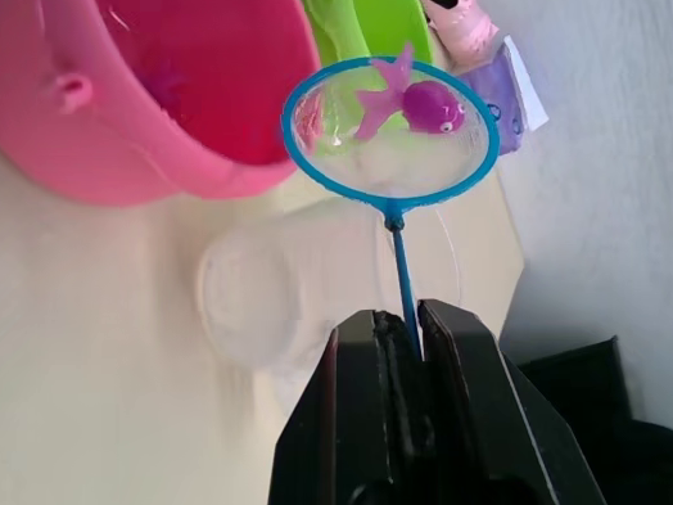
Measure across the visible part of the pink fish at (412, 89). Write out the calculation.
True span ≈ 3.3 cm
Edge pixels: (356, 94), (447, 87)
Span in pixels = √((447 - 356)² + (94 - 87)²) = 91 px
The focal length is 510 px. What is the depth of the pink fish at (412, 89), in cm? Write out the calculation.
Distance from the camera = focal length × true span / span in pixels = 510 × 3.3 / 91 = 18.5 cm
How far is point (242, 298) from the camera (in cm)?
25.0
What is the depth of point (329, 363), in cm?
7.2
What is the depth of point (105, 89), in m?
0.139
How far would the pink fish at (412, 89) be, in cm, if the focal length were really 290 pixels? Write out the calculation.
Distance from the camera = focal length × true span / span in pixels = 290 × 3.3 / 91 = 10.5 cm
